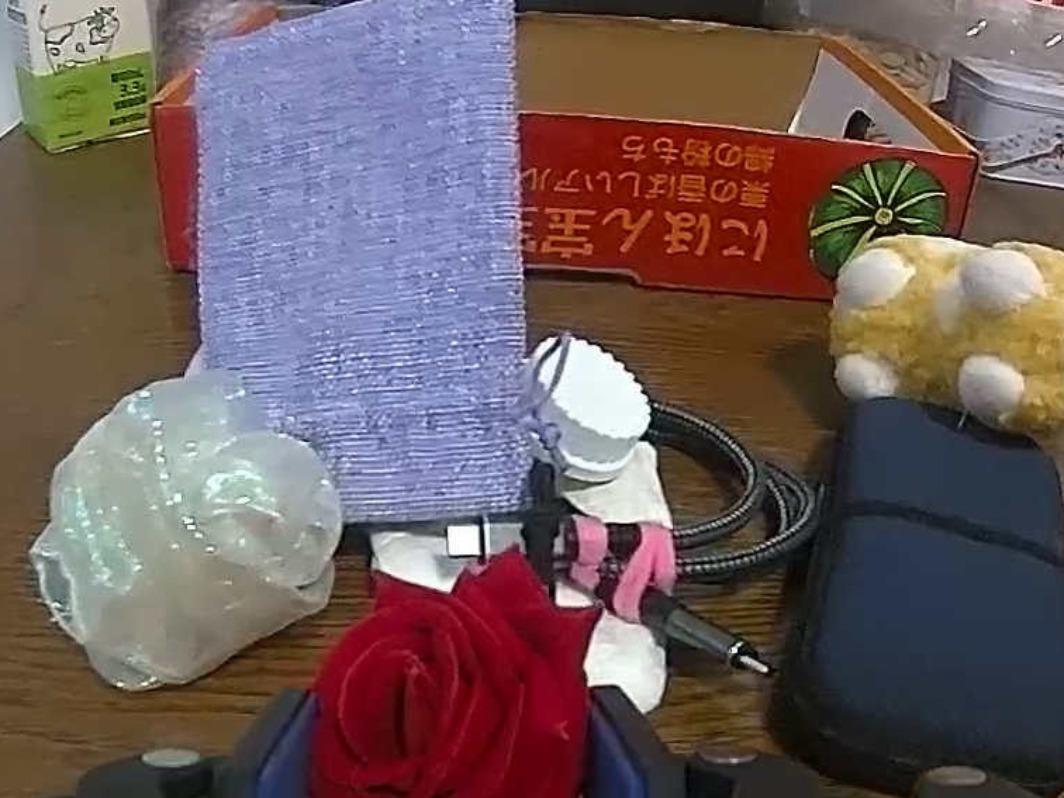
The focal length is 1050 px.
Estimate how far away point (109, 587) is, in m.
0.210
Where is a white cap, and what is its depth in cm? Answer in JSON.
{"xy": [587, 411], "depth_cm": 27.0}
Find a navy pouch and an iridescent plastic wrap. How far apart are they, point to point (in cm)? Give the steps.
Navy pouch: pixel (939, 601), depth ≈ 22.0 cm
Iridescent plastic wrap: pixel (179, 531), depth ≈ 20.5 cm
Gap across the image ≈ 16.6 cm
Depth gap = 22.0 − 20.5 = 1.5 cm
Total distance = √(gap across the image² + depth gap²) = √(16.6² + 1.5²) = 16.7 cm
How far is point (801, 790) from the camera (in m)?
0.095
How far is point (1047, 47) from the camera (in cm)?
60.3
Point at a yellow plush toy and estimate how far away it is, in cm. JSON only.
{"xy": [981, 334], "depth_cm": 25.9}
